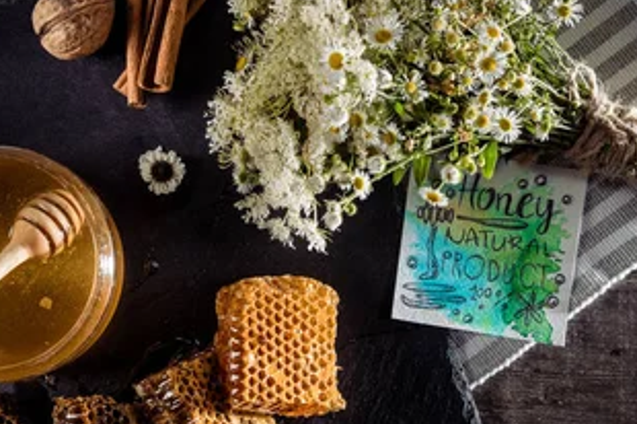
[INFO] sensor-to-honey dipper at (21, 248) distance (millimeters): 695
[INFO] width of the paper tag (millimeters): 77
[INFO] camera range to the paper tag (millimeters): 748
